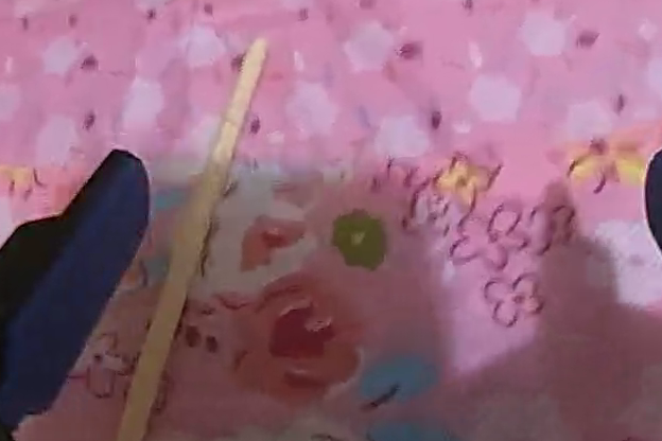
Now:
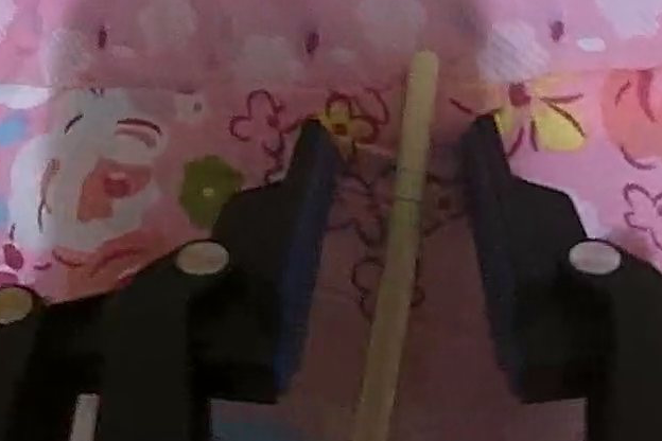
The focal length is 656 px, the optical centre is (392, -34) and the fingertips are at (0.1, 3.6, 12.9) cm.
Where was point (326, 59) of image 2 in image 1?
[448, 132]
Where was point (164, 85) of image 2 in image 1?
[313, 159]
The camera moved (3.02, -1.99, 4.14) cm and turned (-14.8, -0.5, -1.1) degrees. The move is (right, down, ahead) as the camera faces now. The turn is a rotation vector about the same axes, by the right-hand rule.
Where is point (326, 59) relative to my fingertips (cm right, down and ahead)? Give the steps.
In image 1: (448, 132)
Lens distortion: small
Corrected for the turn = (448, 132) rotated by (14.8, 0.5, 1.1) degrees = (450, -40)
Shift in x = 450 - 326 = 124 px
Pixels from centre = 450 - 392 = 58 px
Depth = (focal length · move right - pixels from centre · move ahead) / shift = (656 · 3.02 - 58 · 4.14) / 124 = (1981.12 - 240.12) / 124 = 1741 / 124 = 14.0 cm
Right of the camera = (x - centre x) · depth / focal length = (326 - 392) · 14.0 / 656 = -1.4 cm
Down from the camera = (y - centre y) · depth / focal length = (59 - (-34)) · 14.0 / 656 = 2.0 cm
Offset = (right, down, depth) - fingertips = (-1.4, 2.0, 14.0) - (0.1, 3.6, 12.9) = (-1.5, -1.6, 1.1) cm
If I closed now, would that point be between the fingertips? maybe
